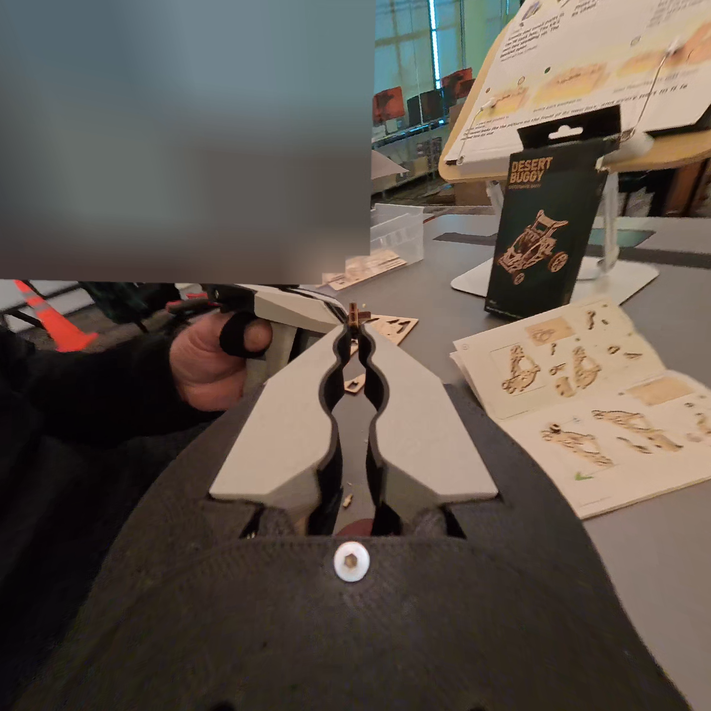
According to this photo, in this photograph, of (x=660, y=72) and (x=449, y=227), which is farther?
(x=449, y=227)

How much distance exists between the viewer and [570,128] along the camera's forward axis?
283 mm

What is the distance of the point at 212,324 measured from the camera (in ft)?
0.704

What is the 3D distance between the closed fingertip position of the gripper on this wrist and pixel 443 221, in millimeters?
819

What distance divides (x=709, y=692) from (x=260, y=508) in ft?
0.728

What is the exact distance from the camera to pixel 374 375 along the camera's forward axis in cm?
10.2

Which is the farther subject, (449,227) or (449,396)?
(449,227)

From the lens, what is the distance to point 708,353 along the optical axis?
10.68 inches

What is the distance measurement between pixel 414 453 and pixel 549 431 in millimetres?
231

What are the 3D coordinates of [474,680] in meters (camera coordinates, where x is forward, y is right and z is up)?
(0.038, 0.015, -0.042)

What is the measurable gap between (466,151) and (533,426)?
1.285ft

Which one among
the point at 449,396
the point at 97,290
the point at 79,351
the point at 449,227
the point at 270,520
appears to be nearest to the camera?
the point at 270,520

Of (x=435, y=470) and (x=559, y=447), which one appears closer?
(x=435, y=470)

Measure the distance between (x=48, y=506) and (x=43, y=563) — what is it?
1.39 inches

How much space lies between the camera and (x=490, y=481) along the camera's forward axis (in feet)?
0.218

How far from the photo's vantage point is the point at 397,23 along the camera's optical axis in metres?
4.540

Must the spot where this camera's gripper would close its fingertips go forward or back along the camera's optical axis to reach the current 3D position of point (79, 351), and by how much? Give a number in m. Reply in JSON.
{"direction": "forward", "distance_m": 0.151}

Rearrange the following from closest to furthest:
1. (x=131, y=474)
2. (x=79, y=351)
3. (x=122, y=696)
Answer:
(x=122, y=696) → (x=131, y=474) → (x=79, y=351)

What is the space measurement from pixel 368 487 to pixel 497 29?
7334 mm

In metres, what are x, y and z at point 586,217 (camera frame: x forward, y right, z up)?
(0.281, 0.218, 0.130)

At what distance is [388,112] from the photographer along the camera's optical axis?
15.520ft

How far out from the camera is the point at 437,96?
490.5 cm

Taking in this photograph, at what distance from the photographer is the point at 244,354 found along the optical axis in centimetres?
20.4

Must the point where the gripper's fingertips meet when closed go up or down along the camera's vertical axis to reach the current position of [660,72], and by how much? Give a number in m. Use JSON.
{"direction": "up", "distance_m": 0.239}

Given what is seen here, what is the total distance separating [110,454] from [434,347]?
356mm

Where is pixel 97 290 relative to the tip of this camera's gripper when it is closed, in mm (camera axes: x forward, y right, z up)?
(1675, -1581, 381)

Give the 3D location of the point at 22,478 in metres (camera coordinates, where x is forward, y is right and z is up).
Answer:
(0.196, -0.218, -0.081)
